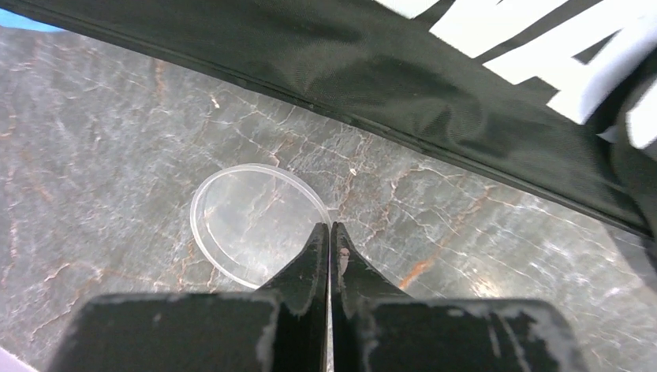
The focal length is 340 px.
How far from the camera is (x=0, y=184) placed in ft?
0.632

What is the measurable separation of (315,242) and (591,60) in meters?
0.125

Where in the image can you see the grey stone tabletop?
(106, 139)

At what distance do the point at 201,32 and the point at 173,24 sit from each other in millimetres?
11

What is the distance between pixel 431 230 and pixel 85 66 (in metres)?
0.183

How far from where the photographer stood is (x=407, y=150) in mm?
158

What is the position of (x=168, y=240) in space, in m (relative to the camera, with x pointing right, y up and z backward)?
(-0.091, -0.031, -0.194)

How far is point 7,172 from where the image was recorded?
189 mm

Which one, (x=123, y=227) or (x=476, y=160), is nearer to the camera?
(x=476, y=160)

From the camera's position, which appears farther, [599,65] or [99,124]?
[99,124]

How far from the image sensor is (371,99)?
0.446 ft

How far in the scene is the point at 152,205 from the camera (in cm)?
18.6

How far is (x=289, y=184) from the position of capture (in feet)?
0.561

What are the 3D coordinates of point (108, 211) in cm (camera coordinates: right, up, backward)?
(-12.3, -1.4, -19.1)

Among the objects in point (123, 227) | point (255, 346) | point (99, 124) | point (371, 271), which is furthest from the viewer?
point (123, 227)

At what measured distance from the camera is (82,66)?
0.159 metres

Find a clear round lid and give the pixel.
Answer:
[233,219]

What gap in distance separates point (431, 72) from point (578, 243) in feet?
0.376

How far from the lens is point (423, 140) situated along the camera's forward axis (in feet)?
0.465
